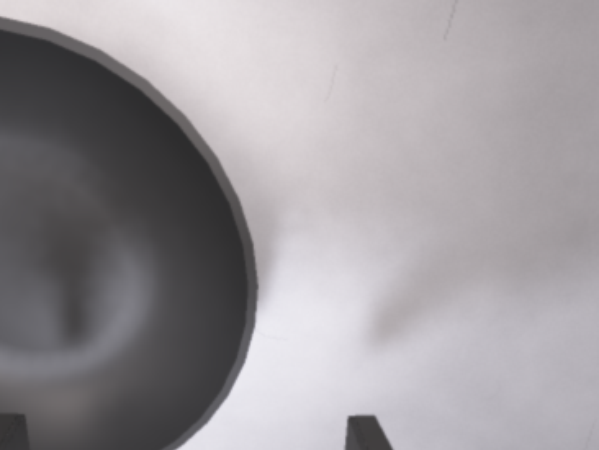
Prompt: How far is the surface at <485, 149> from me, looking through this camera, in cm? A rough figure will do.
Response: 19 cm

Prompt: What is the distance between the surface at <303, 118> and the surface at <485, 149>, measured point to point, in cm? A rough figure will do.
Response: 6 cm

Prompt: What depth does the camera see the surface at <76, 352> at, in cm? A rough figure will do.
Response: 19 cm

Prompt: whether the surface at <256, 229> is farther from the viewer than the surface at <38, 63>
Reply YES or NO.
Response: YES

